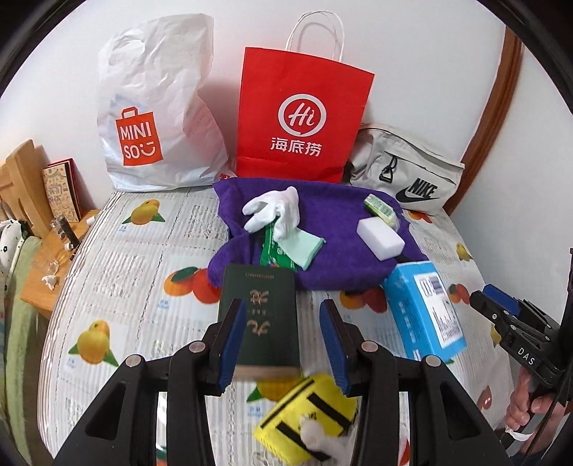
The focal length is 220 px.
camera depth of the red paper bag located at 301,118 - 34.4 cm
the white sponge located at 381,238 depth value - 33.8 cm
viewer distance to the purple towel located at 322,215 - 40.6 cm
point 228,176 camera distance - 42.7 cm
